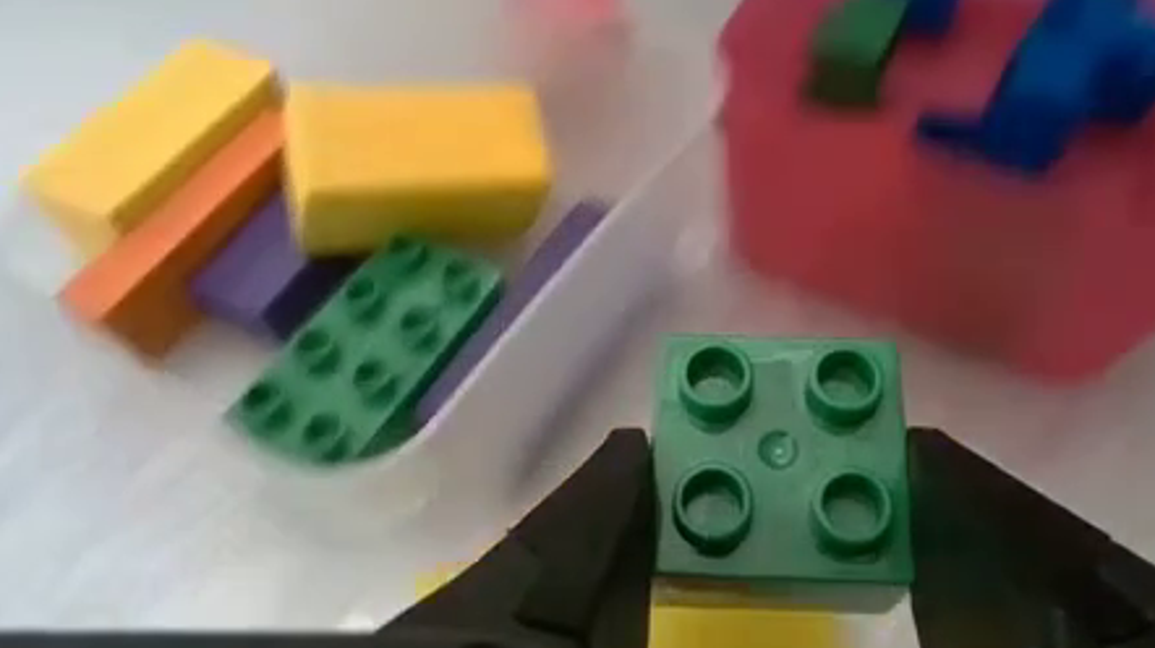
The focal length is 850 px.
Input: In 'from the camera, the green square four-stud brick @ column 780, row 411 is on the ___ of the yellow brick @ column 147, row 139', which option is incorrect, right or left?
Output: left
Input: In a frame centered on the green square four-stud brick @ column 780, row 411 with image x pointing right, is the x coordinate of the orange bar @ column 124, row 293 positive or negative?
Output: negative
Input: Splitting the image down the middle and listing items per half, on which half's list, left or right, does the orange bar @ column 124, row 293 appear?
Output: left
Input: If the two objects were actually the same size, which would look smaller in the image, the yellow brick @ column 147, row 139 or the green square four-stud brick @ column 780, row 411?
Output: the yellow brick
